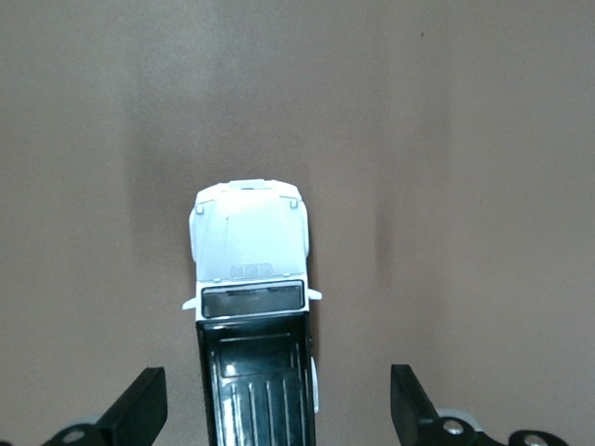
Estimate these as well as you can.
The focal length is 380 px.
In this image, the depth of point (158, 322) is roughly 7.5 inches.
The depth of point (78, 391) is 7.5 inches.
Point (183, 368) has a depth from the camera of 7.7 inches.
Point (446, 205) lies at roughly 7.8 inches from the camera.
